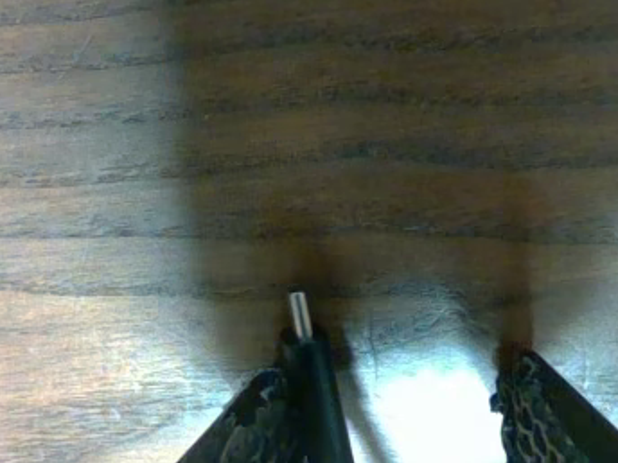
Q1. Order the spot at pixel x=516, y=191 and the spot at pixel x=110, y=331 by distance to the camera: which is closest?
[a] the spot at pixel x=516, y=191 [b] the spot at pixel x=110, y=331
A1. a

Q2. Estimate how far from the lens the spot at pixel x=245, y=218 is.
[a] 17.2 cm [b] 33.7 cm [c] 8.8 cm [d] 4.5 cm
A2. c

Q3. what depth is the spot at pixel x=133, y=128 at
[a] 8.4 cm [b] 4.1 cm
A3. a

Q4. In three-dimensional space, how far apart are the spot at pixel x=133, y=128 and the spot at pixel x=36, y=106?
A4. 1.4 cm.

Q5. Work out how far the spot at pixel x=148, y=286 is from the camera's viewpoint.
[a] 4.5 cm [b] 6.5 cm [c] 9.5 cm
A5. c

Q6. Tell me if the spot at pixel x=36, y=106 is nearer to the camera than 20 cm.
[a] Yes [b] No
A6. a

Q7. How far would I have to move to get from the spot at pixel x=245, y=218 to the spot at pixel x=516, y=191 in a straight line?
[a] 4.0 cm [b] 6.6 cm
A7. a

